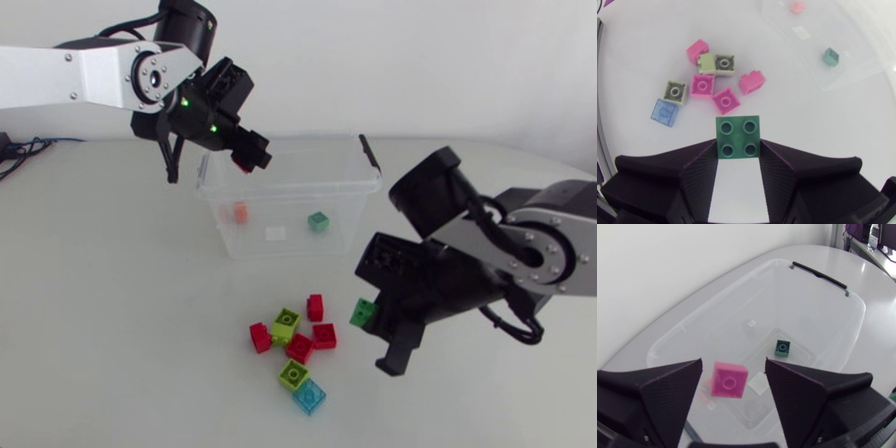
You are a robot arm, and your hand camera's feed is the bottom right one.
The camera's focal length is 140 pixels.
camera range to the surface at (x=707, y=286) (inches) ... 19.8
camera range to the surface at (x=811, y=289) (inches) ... 8.7
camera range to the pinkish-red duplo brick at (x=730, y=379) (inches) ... 3.5
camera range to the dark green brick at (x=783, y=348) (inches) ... 12.2
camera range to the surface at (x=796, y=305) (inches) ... 10.7
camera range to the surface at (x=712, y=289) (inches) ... 19.1
